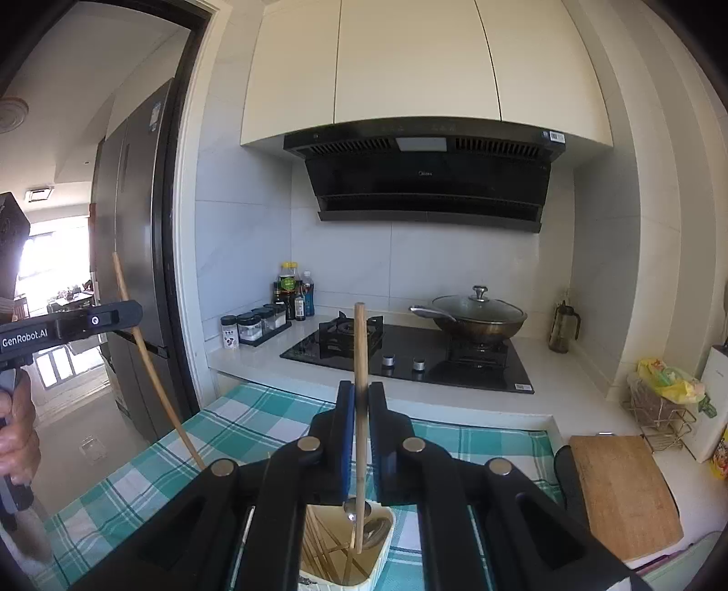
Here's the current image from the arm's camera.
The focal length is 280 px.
[INFO] more distant of point [310, 192] / point [186, 418]: point [310, 192]
[INFO] distance from camera to point [581, 306] (centimeters): 77.5
[INFO] point [392, 355] distance from viewpoint (centimeters): 77.7
[INFO] camera range to point [301, 82] (centimeters): 67.7
